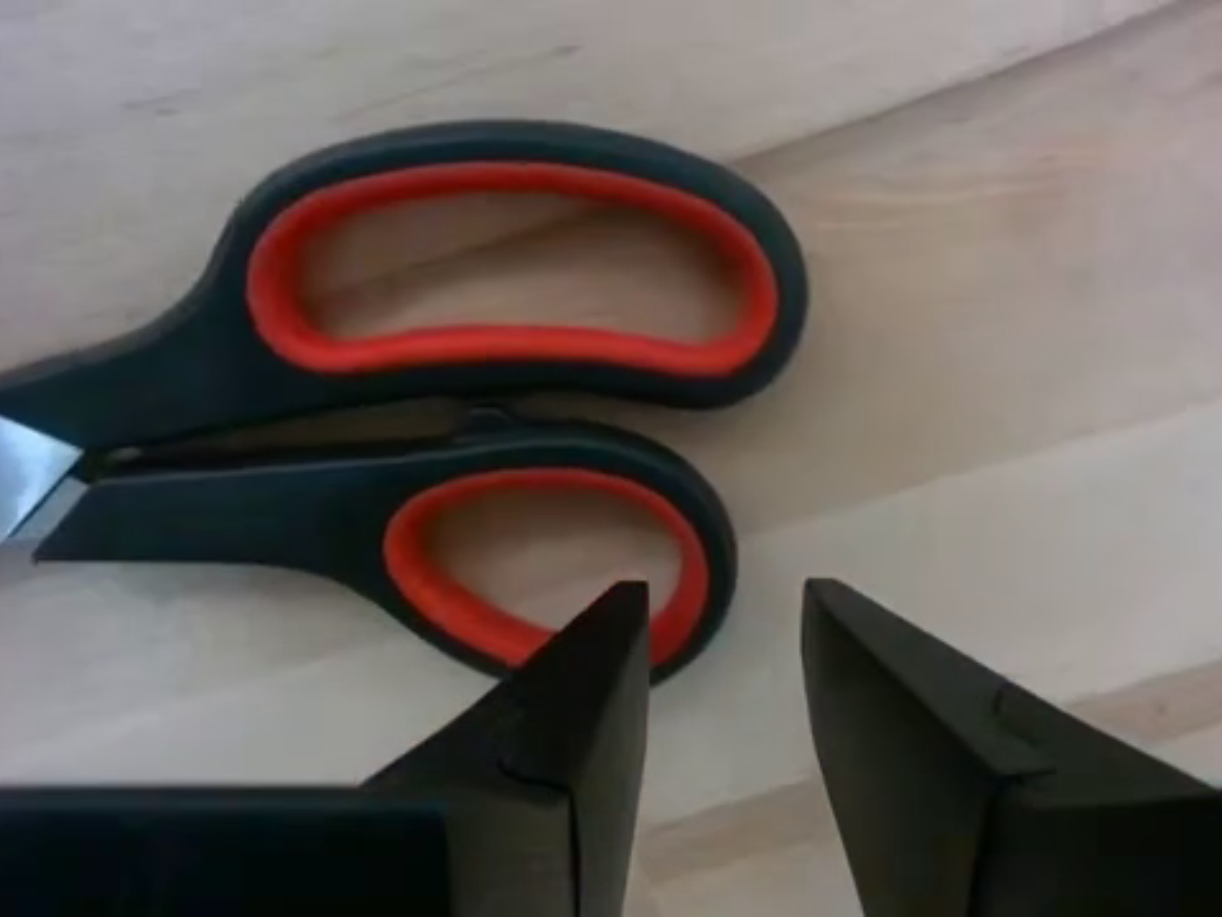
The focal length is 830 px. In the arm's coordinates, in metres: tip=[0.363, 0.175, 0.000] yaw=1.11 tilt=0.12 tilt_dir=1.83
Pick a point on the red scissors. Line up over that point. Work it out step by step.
Red scissors: at (47, 472)
Where the gripper would land: (719, 576)
Offset right in the picture ~ -0.092 m
Offset up in the picture ~ 0.017 m
Picture right, in the arm's axes = (cos(yaw), sin(yaw)) = (cos(1.11), sin(1.11)) = (0.445, 0.896)
Picture up, in the arm's axes = (-sin(yaw), cos(yaw)) = (-0.896, 0.445)
Move = offset right * picture right + offset up * picture up = -0.092 * (0.445, 0.896) + 0.017 * (-0.896, 0.445) = (-0.056, -0.075) m
New position = tip + move = (0.363, 0.175) + (-0.056, -0.075) = (0.307, 0.100) m
Length of the move = sqrt((-0.056)**2 + (-0.075)**2) = 0.094 m
Lined up to begin with (within 0.02 m)? 0.094 >= 0.02, so no
